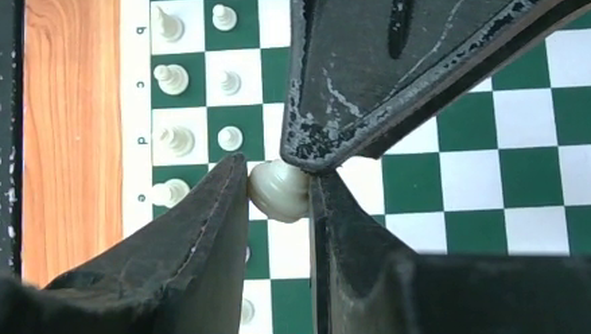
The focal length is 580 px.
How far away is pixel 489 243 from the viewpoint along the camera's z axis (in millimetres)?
363

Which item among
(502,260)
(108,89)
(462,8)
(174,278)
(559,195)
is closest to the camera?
(502,260)

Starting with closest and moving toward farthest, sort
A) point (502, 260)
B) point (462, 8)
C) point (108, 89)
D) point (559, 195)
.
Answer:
point (502, 260) < point (462, 8) < point (559, 195) < point (108, 89)

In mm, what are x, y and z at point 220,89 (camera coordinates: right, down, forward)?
(-49, -51, 376)

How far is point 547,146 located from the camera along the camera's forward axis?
36.2cm

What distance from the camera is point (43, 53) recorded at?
0.391 metres

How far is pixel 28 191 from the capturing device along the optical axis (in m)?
0.388

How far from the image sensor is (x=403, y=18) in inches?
4.43

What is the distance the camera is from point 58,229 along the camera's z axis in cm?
38.5

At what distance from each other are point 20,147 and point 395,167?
0.251 m

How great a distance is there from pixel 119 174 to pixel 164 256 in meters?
0.310

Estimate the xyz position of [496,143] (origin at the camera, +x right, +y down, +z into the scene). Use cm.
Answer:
(12.7, -1.5, 36.4)

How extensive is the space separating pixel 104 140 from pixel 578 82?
12.21 inches

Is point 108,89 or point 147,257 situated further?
point 108,89

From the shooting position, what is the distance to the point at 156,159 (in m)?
0.380

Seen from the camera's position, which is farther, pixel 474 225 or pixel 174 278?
pixel 474 225

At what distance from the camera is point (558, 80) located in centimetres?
36.3

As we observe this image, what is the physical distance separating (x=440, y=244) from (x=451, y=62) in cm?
27.1

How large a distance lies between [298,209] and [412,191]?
0.235 metres

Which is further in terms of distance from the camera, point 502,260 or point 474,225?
point 474,225

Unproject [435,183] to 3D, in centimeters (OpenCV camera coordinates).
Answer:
(8.8, 1.0, 36.6)

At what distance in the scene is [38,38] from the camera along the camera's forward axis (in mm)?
391

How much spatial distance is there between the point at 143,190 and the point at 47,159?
70mm
